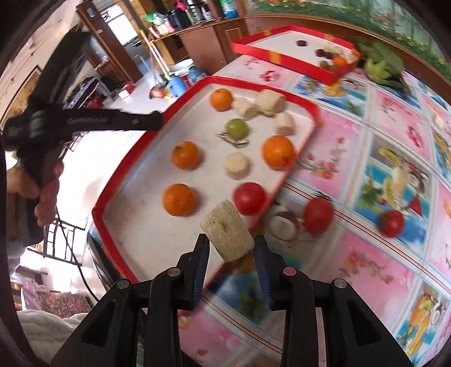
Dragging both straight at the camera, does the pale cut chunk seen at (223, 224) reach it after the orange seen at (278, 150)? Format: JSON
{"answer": "no"}
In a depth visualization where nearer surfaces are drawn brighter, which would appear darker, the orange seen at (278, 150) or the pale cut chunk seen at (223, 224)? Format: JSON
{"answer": "the orange"}
